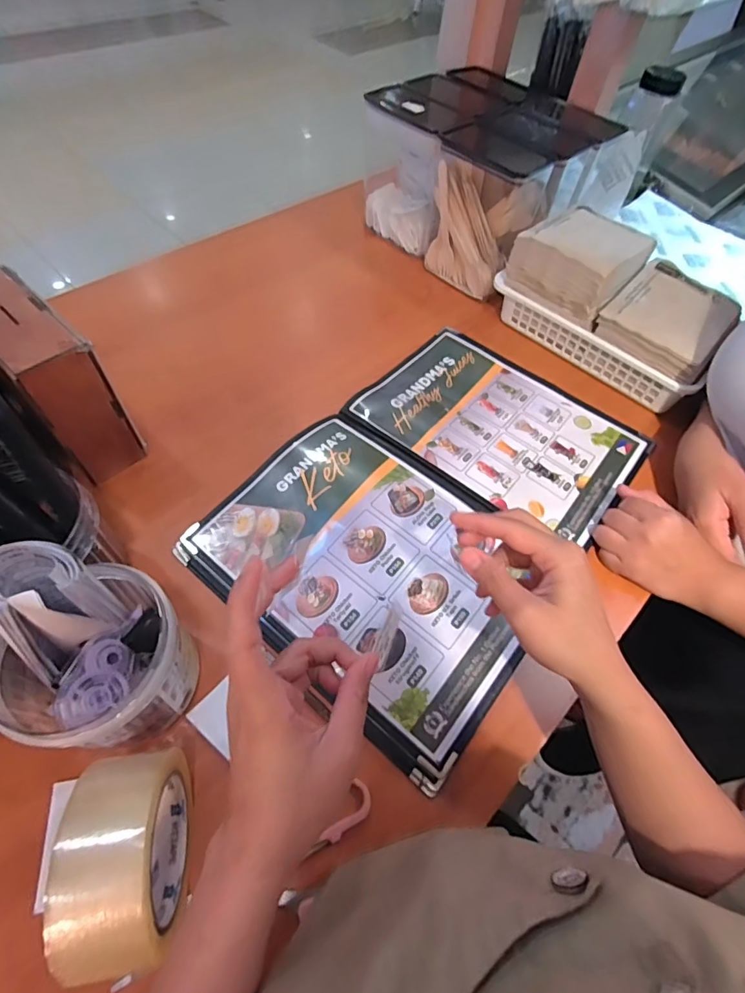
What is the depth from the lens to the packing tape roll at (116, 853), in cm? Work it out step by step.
Edge pixels: (128, 755), (102, 982)
True size parallel to the image plane: about 14.0 cm
Size in pixels = sqrt((128 - 102)^2 + (982 - 755)^2) = 228 px
Focal length: about 470 px
Depth = focal length * true size / size in pixels = 470 * 14.0 / 228 = 28.9 cm
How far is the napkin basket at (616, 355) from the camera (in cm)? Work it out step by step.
Edge pixels: (513, 246), (707, 362)
True size parallel to the image plane: about 29.8 cm
Size in pixels = sqrt((707 - 513)^2 + (362 - 246)^2) = 226 px
Depth = focal length * true size / size in pixels = 470 * 29.8 / 226 = 62.0 cm
